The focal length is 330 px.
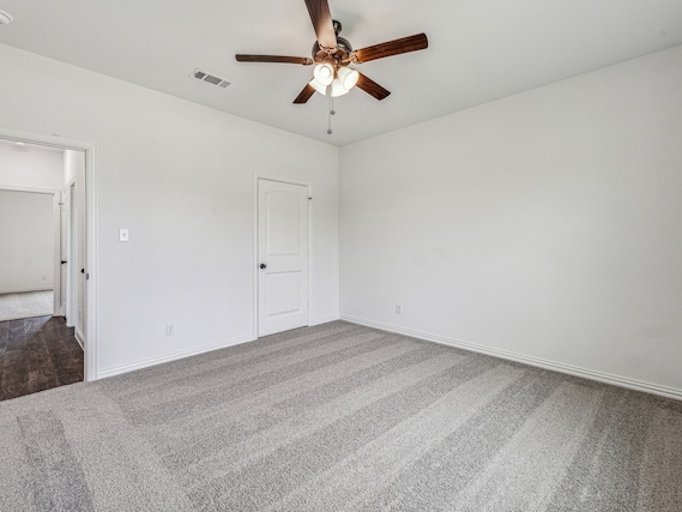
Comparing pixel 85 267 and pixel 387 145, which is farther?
pixel 387 145

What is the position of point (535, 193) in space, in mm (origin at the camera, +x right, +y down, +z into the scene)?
(1854, -595, 3131)

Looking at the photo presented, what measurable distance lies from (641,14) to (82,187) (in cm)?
504

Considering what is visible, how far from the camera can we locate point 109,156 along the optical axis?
9.84 feet

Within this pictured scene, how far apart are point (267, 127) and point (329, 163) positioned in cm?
111

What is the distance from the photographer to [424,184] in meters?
4.02

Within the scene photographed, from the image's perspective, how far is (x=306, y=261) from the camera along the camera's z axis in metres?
4.72

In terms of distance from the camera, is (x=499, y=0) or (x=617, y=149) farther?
(x=617, y=149)

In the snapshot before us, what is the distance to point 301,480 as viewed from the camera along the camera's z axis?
5.48 ft

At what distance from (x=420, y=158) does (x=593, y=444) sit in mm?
3178

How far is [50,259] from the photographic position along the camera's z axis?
820cm

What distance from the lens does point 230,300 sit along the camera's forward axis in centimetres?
387

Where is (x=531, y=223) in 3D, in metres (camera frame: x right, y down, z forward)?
(1.84, -0.31, 3.16)

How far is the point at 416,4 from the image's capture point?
2.05m

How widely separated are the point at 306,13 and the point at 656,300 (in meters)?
3.31

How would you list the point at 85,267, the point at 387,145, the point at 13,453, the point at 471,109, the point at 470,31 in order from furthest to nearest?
the point at 387,145
the point at 471,109
the point at 85,267
the point at 470,31
the point at 13,453

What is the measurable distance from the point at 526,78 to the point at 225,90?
2.78 metres

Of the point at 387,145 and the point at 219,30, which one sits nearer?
the point at 219,30

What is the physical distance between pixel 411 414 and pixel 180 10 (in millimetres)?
3089

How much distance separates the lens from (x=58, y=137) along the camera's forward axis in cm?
275

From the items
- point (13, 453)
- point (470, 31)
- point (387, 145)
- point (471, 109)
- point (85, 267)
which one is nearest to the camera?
point (13, 453)

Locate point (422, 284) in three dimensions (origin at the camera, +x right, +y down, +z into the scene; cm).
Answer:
(101, 35, 407)

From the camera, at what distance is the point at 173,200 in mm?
3394
